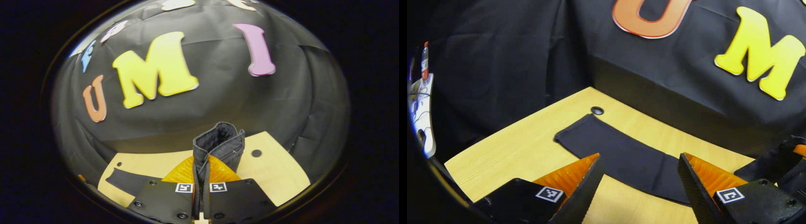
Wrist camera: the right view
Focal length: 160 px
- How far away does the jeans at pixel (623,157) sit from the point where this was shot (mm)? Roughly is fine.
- 425 mm
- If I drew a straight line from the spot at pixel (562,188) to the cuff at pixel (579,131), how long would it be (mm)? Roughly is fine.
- 381 mm
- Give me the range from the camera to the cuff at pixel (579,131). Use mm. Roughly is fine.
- 474 mm
